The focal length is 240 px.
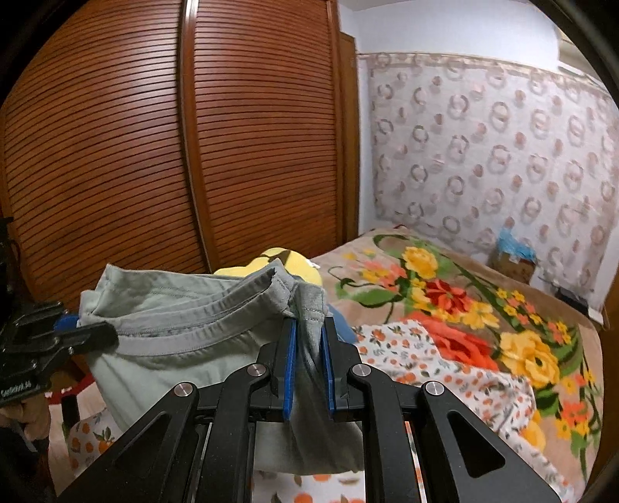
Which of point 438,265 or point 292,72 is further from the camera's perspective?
point 438,265

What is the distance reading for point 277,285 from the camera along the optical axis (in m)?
0.13

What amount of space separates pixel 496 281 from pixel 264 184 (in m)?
1.09

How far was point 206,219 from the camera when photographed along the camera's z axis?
767 mm

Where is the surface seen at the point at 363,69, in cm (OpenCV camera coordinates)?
(41.6, -153.7, 140.4)

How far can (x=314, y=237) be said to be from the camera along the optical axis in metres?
1.22

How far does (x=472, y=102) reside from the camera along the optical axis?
1049 millimetres

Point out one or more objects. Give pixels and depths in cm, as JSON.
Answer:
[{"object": "slatted wardrobe doors", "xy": [155, 154], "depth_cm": 57.9}]

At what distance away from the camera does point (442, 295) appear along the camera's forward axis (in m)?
0.79

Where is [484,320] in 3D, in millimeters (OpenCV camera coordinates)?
(605, 196, 659)

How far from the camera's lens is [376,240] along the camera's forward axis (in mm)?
1119

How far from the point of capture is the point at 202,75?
533 mm

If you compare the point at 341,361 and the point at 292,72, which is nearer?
the point at 341,361

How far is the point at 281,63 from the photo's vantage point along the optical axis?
27.70 inches

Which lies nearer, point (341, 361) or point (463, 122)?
point (341, 361)

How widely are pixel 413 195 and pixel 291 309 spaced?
1.82m

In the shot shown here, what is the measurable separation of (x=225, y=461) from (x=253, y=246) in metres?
0.95

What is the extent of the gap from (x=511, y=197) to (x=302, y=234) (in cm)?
141.7
